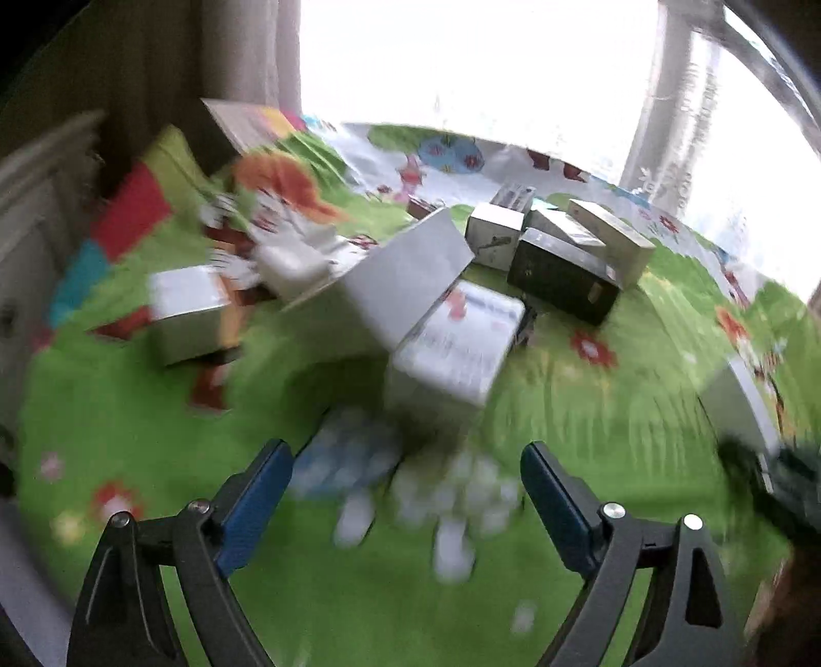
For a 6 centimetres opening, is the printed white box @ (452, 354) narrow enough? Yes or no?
yes
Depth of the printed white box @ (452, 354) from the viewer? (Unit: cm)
12.6 centimetres
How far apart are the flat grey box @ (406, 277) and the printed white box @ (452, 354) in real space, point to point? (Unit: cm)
3.7 centimetres
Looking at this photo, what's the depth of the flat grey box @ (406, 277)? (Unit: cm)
12.9 centimetres
